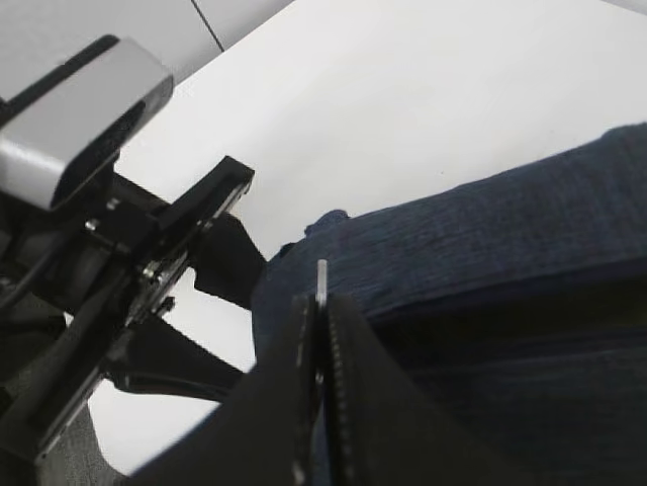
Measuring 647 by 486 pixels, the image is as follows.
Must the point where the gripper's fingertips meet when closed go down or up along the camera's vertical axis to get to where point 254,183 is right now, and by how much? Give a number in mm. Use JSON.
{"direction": "up", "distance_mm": 68}

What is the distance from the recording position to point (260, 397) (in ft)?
0.250

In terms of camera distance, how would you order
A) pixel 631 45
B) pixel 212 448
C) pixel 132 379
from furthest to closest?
1. pixel 631 45
2. pixel 132 379
3. pixel 212 448

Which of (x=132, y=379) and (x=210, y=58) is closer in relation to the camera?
(x=132, y=379)

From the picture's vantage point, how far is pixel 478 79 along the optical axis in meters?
0.497

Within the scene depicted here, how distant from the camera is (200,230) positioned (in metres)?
0.249

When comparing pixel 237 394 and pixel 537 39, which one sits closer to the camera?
pixel 237 394

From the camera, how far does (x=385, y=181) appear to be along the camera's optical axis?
18.24 inches

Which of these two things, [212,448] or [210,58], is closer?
[212,448]

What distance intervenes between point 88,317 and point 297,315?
0.124 m

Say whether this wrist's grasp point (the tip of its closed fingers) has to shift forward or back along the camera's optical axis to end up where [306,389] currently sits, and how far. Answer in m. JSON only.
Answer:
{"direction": "back", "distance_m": 0.041}

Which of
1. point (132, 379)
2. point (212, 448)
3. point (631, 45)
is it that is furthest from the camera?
point (631, 45)

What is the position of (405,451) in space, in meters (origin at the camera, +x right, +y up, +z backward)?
(0.010, -0.028, -0.062)

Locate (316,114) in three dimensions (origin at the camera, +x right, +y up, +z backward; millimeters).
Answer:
(-10, 122, -552)

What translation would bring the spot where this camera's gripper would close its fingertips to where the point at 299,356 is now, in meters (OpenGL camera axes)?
(-0.003, 0.002, 0.033)

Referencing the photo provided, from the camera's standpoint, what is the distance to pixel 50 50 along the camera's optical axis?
1.951 feet

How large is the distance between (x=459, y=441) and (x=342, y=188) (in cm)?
41.7

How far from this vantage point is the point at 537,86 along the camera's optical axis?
0.464 meters

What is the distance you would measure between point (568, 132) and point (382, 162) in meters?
0.161

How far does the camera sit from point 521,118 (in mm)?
450

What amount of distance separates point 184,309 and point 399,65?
34.4 cm

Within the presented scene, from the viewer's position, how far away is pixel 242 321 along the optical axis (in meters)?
0.430

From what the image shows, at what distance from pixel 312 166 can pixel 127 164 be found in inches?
10.04

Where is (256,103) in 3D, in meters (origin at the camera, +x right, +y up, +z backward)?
(-0.084, 0.146, -0.603)

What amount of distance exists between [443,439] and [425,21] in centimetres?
58.8

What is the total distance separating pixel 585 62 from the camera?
46.1 centimetres

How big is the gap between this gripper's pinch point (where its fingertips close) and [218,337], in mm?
329
